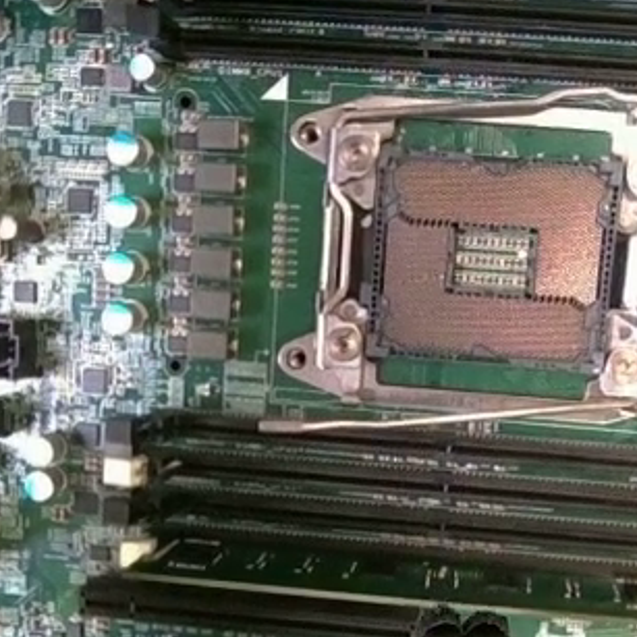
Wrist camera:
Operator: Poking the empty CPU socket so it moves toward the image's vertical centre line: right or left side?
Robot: right
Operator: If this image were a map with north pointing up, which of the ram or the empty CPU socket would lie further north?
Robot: the empty CPU socket
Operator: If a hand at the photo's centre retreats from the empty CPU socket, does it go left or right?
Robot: left
